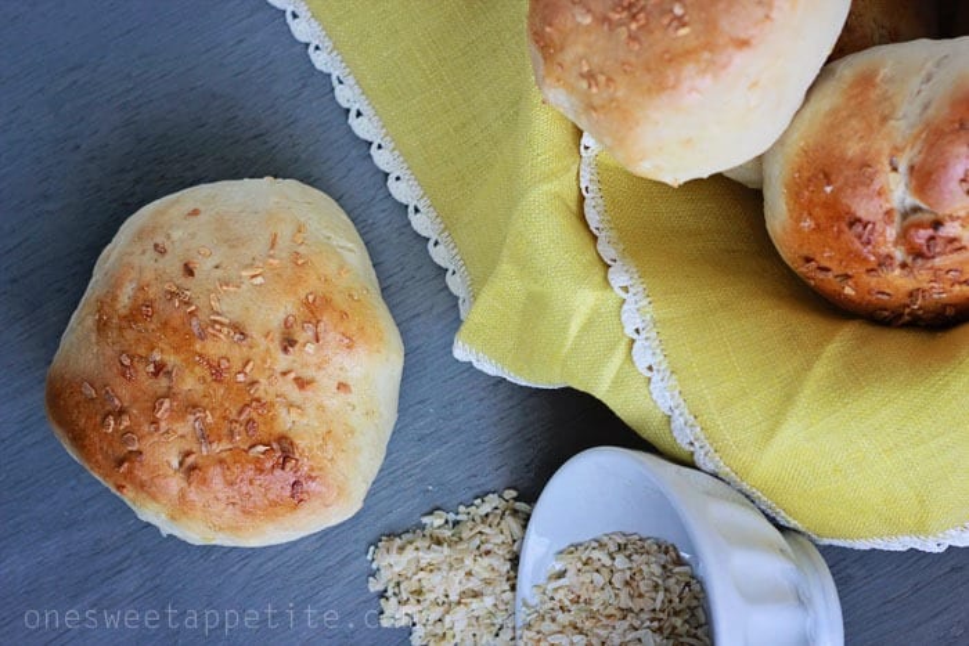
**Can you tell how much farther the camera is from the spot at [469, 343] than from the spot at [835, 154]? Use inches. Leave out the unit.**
2.2

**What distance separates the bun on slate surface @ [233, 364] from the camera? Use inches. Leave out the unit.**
15.7

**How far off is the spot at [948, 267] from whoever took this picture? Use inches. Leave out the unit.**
14.2

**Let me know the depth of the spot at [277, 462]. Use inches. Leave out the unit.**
15.7

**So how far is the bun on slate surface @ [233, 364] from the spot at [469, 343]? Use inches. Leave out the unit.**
2.6

